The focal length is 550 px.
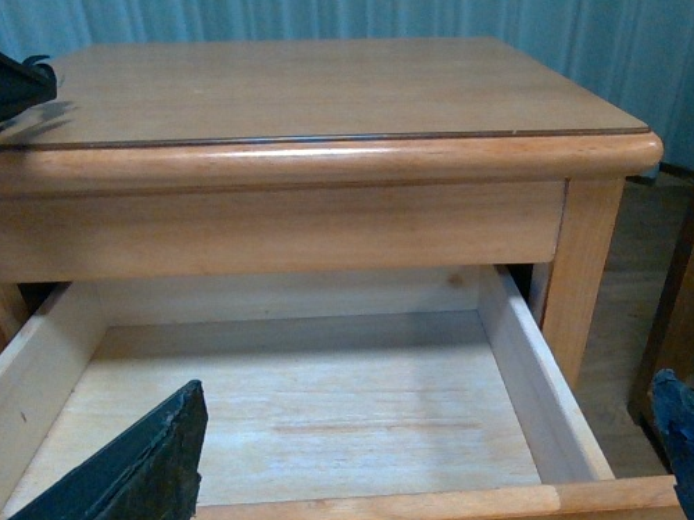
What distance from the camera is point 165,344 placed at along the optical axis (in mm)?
486

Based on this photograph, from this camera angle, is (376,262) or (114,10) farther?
(114,10)

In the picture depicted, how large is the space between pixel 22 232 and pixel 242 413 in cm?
19.1

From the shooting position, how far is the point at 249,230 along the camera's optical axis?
34.9cm

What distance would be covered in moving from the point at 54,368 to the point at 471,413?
0.307 meters

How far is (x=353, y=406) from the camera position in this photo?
417 millimetres

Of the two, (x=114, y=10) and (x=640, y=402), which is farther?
(x=114, y=10)

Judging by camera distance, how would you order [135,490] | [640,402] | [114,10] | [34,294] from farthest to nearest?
1. [114,10]
2. [640,402]
3. [34,294]
4. [135,490]

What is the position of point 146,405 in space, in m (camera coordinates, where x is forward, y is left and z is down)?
(0.421, 0.151, 0.110)

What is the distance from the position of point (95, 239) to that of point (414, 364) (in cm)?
25.7

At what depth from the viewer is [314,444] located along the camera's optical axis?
38.8cm

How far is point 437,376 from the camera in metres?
0.442

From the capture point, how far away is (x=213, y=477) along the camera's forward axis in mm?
366

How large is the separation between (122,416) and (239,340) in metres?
0.113

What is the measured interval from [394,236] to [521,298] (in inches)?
4.73

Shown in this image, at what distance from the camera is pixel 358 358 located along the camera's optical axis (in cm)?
46.4

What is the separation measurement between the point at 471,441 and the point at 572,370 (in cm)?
10.7

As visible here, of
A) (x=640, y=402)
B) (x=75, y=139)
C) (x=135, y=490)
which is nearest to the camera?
(x=135, y=490)

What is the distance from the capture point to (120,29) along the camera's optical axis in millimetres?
1259

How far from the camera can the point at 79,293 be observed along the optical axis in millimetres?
451

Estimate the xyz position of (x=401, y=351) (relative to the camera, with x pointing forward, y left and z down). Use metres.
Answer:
(0.470, -0.047, 0.079)

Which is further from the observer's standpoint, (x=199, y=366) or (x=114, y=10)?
(x=114, y=10)

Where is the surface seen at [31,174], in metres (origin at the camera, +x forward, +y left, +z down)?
(0.319, 0.177, -0.048)
